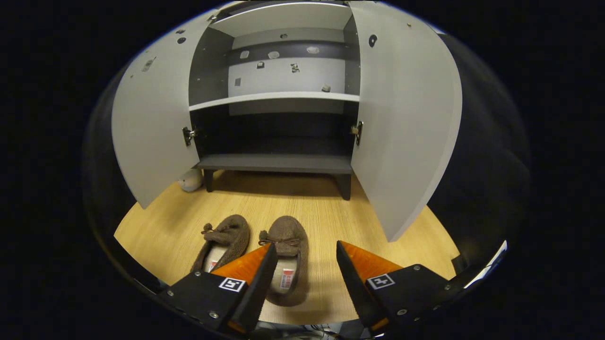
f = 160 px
<question>point (x=199, y=165) vs point (x=316, y=122), which is further away
Tell me briefly.</question>
<answer>Between point (x=199, y=165) and point (x=316, y=122), the one lying at greater depth is point (x=316, y=122).</answer>
<question>Find the depth of the shoe cabinet at (x=278, y=162). No need to be exact. Tell me briefly.</question>
<answer>The camera sees the shoe cabinet at (x=278, y=162) at a depth of 41 cm.</answer>
<question>The shoe cabinet at (x=278, y=162) to point (x=199, y=165), how far? No need to be exact. Tell me briefly.</question>
<answer>The actual distance between the shoe cabinet at (x=278, y=162) and point (x=199, y=165) is close to 26 cm.</answer>
<question>distance camera point (x=346, y=189)
No need to be exact. Tell me briefly.</question>
<answer>The z-distance from the camera to point (x=346, y=189) is 46 cm.</answer>
